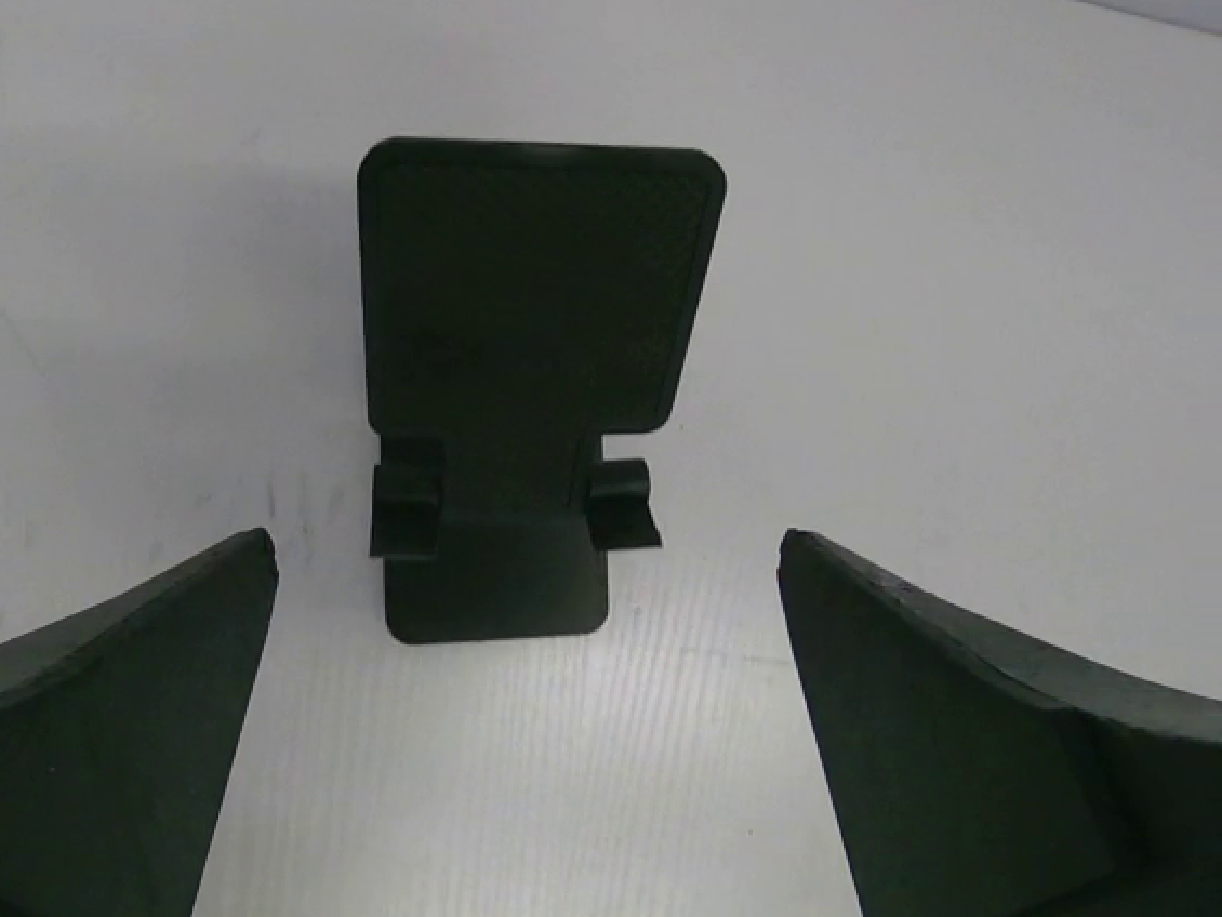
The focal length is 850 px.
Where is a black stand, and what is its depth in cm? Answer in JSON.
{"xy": [533, 271], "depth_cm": 15.8}
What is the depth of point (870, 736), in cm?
10.9
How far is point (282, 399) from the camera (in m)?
0.267
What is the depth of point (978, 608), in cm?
29.6
